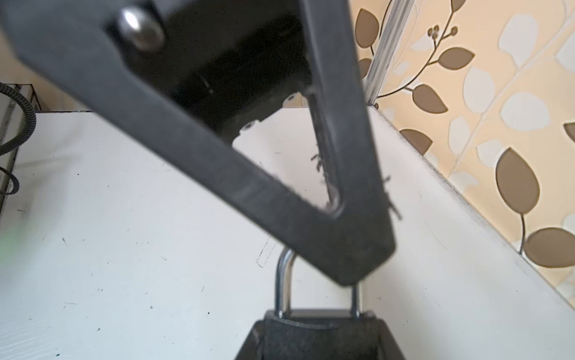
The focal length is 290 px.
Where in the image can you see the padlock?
[317, 314]

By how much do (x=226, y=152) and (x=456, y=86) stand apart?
67.1cm

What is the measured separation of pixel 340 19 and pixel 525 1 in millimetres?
619

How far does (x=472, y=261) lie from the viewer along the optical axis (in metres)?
0.45

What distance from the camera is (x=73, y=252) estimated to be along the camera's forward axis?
35.2cm

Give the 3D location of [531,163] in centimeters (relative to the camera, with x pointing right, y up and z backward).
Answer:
(44.0, 2.8, -47.0)

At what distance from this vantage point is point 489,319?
378 millimetres

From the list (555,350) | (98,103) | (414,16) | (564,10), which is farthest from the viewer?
(414,16)

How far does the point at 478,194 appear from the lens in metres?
0.56

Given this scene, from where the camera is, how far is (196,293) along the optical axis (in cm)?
34.0

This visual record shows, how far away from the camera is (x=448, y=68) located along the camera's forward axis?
59.3 centimetres

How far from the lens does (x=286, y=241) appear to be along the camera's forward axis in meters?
0.07

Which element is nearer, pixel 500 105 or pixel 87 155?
pixel 87 155

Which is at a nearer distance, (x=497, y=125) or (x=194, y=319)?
(x=194, y=319)

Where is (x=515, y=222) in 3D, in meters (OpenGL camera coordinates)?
(0.437, -0.077, -0.507)

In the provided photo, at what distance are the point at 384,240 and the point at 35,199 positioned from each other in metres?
0.46

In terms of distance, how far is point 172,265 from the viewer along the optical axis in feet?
1.18

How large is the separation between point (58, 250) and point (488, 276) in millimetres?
581
